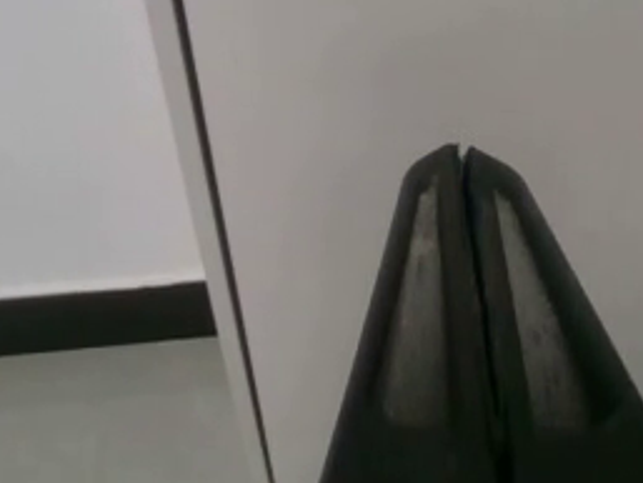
farther item, the spot at pixel <614, 11> vs the spot at pixel <118, 334>: the spot at pixel <118, 334>
straight-line distance the spot at pixel <76, 16> to the spot at pixel <118, 334>: 12 in
the spot at pixel <106, 444> range from camera: 28 in
nearest pick (the spot at pixel <111, 158>, the spot at pixel <248, 339>): the spot at pixel <248, 339>
